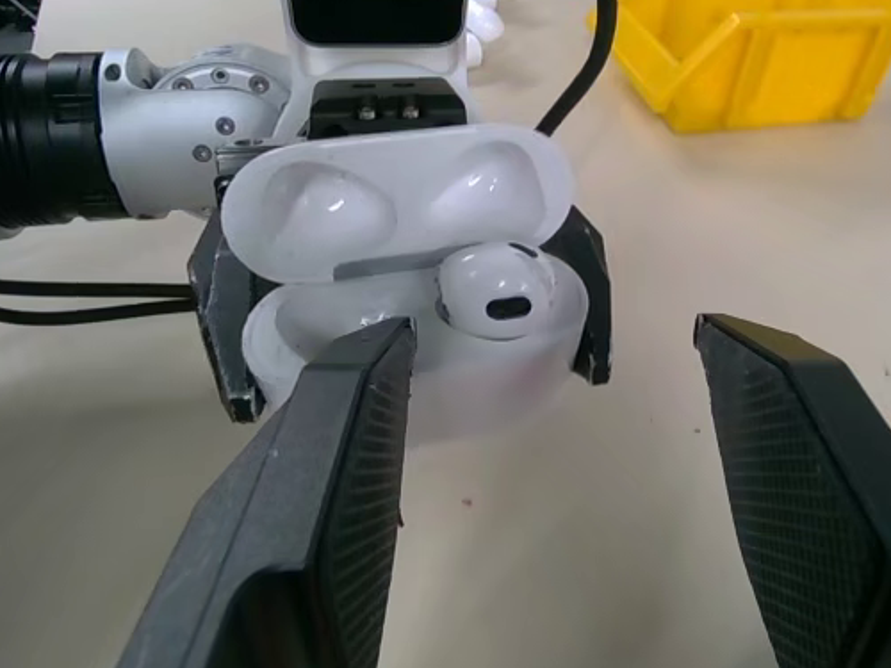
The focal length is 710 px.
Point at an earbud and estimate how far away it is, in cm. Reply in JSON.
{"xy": [494, 285], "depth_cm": 10.5}
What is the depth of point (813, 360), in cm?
7.8
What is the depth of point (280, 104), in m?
0.228
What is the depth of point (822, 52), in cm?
40.8
